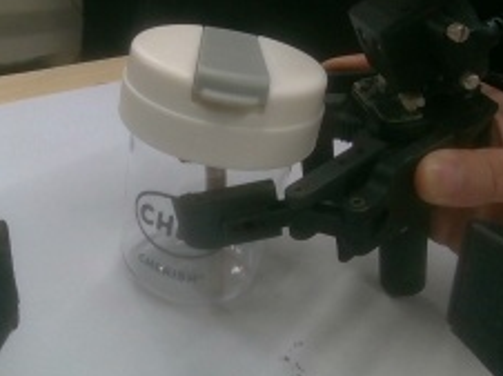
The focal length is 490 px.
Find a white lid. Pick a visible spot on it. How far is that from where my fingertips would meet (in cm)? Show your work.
Where the fingertips would meet: at (226, 241), depth ≈ 11.4 cm
White lid: at (223, 99), depth ≈ 15.9 cm
Forward = object depth - fingertip depth = 15.9 - 11.4 = 4.5 cm
Right of the fingertips ≈ 0.3 cm
Down from the fingertips ≈ -4.4 cm
Straight-line distance = √(forward² + right² + down²) = √(4.5² + 0.3² + (-4.4)²) = 6.3 cm
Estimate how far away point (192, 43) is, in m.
0.195
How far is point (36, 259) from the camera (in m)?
0.249
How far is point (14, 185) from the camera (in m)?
0.300
